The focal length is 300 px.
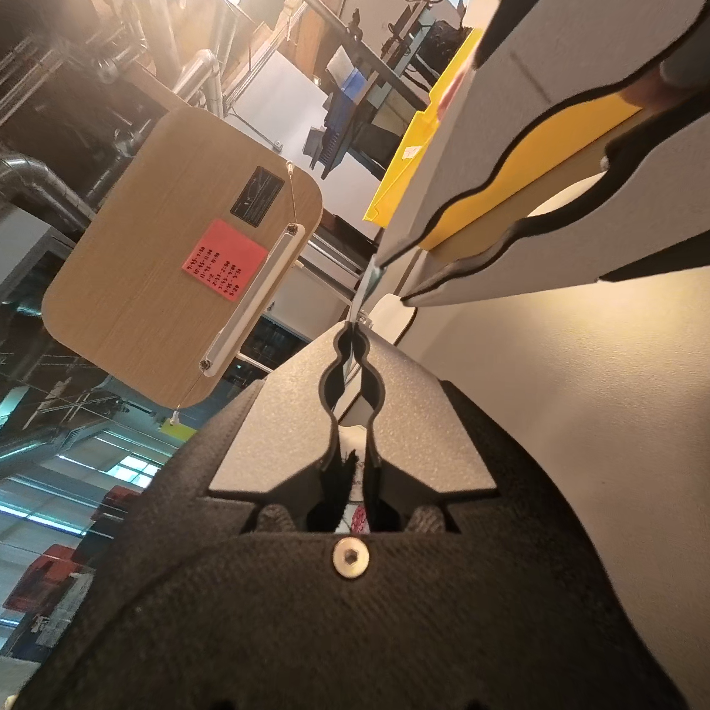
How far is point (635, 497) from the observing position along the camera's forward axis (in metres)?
0.102

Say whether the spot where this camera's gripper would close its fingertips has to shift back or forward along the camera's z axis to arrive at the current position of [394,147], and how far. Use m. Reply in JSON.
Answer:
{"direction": "forward", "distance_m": 2.443}

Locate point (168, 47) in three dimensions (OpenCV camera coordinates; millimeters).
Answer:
(-1535, -2533, 2451)

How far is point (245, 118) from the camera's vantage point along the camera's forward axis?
4.445 meters

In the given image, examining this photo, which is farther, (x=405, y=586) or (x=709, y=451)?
(x=709, y=451)

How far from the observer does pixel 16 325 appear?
300.2cm

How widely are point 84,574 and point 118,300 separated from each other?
12.474 feet

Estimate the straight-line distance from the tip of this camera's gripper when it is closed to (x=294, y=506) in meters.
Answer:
0.099

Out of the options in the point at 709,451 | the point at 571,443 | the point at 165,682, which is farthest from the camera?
the point at 571,443

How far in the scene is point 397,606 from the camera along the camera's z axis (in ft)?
0.147

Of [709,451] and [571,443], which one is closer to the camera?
[709,451]

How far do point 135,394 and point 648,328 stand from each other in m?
6.203

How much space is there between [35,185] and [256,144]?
9.342ft

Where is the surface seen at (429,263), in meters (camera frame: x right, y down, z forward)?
(0.098, -0.121, 0.396)

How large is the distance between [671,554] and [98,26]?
3682 millimetres

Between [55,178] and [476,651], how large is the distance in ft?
10.825

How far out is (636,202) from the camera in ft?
0.239

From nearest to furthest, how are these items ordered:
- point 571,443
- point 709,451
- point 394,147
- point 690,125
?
point 690,125
point 709,451
point 571,443
point 394,147

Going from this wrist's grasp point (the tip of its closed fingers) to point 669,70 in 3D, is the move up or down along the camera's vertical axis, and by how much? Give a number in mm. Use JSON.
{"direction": "up", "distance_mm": 57}

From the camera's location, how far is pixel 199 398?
0.366m

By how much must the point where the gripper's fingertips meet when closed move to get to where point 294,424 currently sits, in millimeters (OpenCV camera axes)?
(-17, 34, -72)

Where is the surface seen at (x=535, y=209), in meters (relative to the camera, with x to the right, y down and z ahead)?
(0.151, -0.121, 0.248)

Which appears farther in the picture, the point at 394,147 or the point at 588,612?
the point at 394,147

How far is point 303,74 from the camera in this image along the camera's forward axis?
188.70 inches

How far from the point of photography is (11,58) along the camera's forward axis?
1.919 meters

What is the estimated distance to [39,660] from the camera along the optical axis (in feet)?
7.570
